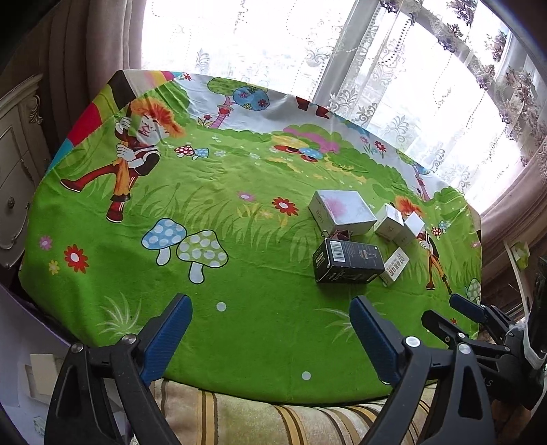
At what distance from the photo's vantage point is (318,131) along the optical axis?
19.09 inches

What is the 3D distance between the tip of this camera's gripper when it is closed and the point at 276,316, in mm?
90

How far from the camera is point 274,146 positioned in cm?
40.9

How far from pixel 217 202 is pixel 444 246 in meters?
0.514

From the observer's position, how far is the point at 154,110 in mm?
301

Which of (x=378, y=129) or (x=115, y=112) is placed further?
(x=378, y=129)

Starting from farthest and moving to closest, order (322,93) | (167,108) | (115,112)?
(322,93) > (167,108) > (115,112)

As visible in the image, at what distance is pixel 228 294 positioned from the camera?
0.678 ft

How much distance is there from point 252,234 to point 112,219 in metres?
0.185

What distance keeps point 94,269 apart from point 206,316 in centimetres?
13.7

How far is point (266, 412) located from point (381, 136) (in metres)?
0.719

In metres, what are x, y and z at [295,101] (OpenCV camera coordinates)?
(0.071, -0.363, 0.481)

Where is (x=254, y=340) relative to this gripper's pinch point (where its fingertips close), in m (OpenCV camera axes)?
(-0.014, 0.065, 0.057)

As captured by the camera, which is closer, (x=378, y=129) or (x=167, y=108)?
(x=167, y=108)

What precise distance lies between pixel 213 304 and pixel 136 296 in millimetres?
80

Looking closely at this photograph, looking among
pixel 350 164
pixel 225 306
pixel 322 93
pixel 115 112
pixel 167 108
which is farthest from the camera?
pixel 322 93

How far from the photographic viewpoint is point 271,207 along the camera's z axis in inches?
11.68

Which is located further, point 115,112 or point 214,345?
point 115,112

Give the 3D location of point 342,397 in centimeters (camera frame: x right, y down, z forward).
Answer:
(7.8, 17.2, 16.8)

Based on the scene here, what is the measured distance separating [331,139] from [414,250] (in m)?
0.330

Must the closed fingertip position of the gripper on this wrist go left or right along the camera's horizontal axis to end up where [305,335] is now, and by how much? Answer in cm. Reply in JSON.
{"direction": "right", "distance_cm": 3.8}

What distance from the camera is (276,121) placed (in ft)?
1.558

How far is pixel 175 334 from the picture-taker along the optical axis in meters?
0.087

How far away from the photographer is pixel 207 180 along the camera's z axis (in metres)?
0.294

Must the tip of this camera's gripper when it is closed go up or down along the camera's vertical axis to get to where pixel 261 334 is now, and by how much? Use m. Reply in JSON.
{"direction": "down", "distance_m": 0.061}

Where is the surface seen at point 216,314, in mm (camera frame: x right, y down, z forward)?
(-52, 75, 191)

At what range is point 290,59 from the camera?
1.464ft
